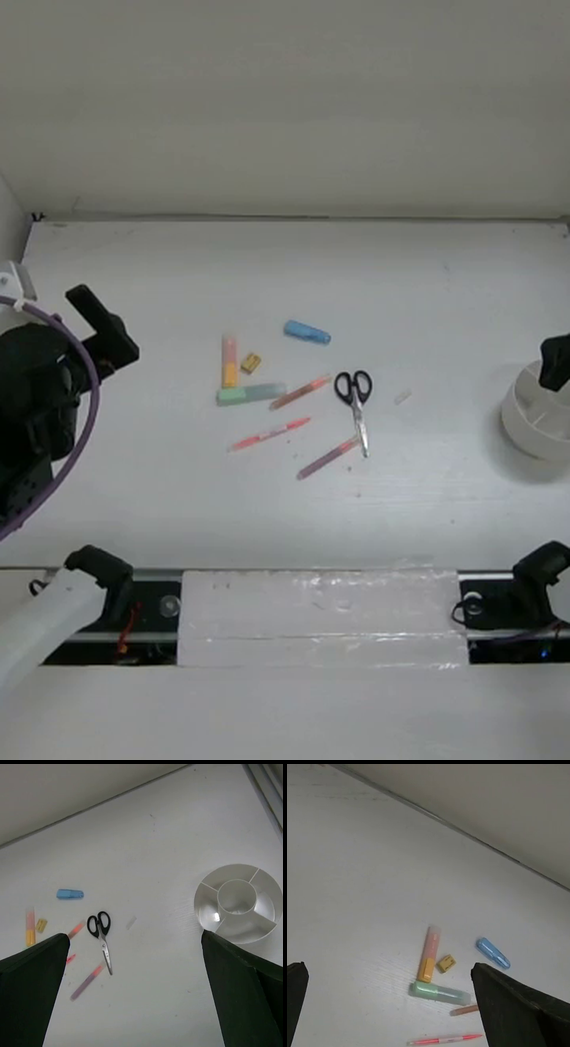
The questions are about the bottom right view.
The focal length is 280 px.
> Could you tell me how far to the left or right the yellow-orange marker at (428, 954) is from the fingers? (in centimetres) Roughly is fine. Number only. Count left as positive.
-6
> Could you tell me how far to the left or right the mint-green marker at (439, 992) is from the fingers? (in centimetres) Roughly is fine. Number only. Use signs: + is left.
-8
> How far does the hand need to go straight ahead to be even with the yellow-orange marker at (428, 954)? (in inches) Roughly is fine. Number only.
9
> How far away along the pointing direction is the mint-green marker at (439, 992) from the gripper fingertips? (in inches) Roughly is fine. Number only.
6
